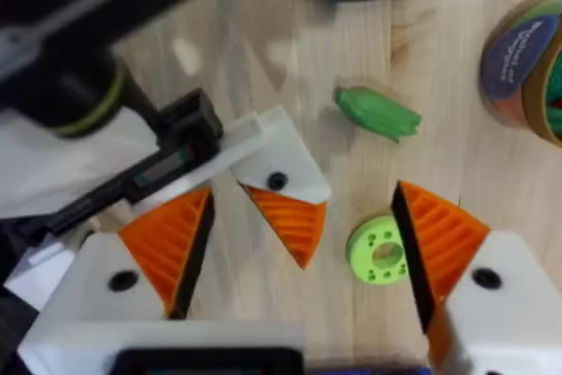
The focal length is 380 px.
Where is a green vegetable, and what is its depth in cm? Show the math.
Position in the image: (376, 113)
Edge pixels: (335, 92), (415, 132)
Size in the image = √((415 - 335)² + (132 - 92)²) = 89 px
True size ≈ 9.0 cm
Depth = focal length × true size / size in the image = 380 × 9.0 / 89 = 38.4 cm
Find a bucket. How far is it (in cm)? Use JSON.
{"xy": [508, 63], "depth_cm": 34.2}
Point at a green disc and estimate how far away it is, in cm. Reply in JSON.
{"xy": [380, 250], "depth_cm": 46.3}
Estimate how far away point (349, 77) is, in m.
0.371
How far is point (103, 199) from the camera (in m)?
0.177
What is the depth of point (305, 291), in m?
0.470
